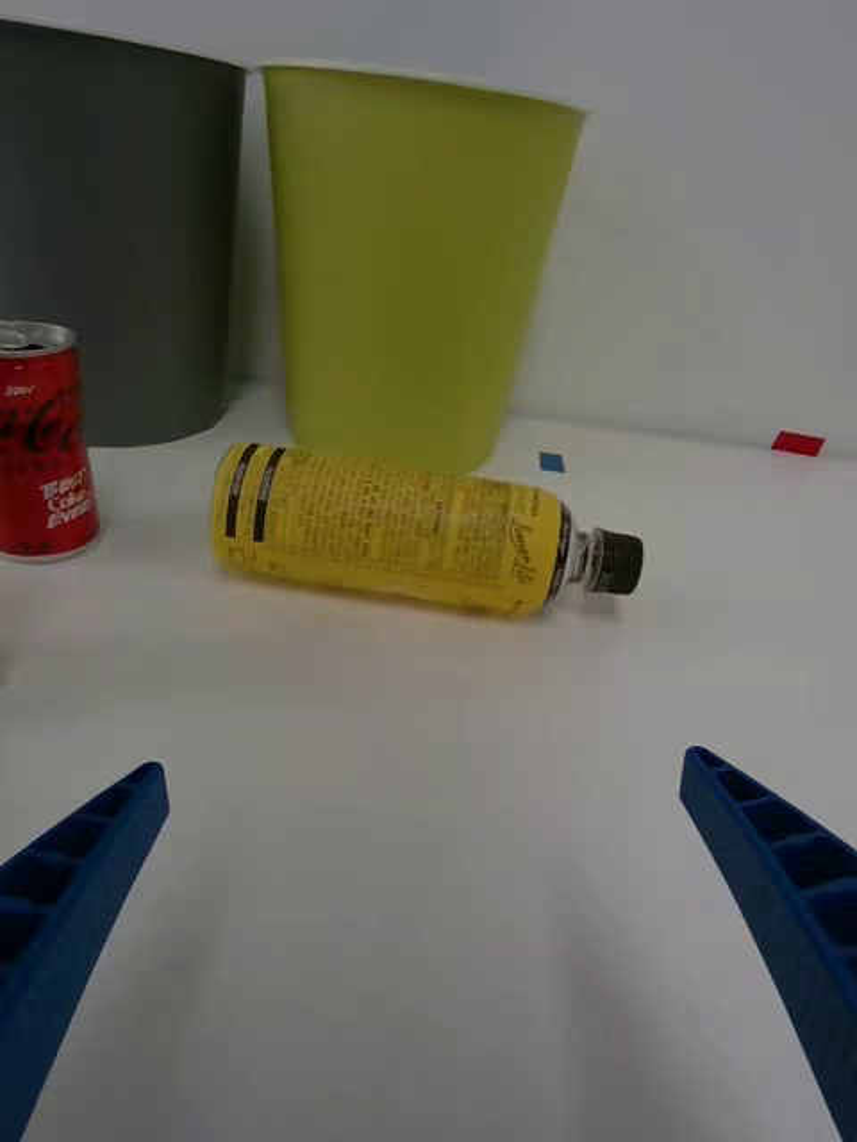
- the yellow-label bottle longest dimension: 0.21m.
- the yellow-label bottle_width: 0.06m.
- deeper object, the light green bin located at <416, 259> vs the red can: The light green bin.
